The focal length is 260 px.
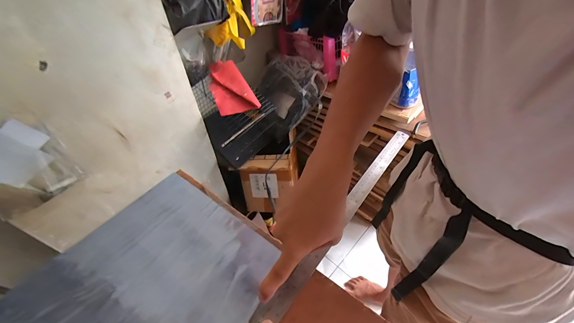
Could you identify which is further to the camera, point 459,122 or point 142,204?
point 142,204

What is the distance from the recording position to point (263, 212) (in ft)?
3.33

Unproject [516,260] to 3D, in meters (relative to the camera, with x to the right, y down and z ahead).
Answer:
(0.285, 0.123, 0.318)

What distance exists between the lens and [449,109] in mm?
262

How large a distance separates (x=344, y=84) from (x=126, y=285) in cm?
38.9

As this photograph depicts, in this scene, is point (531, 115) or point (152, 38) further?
point (152, 38)

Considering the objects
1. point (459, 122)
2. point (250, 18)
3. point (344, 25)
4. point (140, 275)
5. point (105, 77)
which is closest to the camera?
point (459, 122)

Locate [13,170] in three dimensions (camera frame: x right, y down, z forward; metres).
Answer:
(-0.485, 0.016, 0.455)

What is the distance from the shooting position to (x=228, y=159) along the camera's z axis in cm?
85.1

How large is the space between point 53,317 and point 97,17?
17.56 inches

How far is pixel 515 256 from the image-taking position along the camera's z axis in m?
0.32

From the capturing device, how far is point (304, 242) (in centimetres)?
27.5

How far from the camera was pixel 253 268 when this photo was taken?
0.35 metres

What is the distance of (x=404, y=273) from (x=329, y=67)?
613 millimetres

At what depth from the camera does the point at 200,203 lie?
430 mm

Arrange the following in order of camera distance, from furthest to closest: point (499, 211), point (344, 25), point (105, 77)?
point (344, 25) → point (105, 77) → point (499, 211)

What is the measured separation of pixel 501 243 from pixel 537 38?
10.84 inches

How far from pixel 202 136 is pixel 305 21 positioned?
552mm

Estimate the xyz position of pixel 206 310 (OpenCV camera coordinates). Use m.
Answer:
(-0.100, 0.184, 0.317)

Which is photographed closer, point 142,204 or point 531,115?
point 531,115

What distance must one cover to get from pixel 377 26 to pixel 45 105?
1.809ft

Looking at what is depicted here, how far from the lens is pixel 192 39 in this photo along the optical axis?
27.14 inches

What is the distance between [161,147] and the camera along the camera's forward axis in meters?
0.67
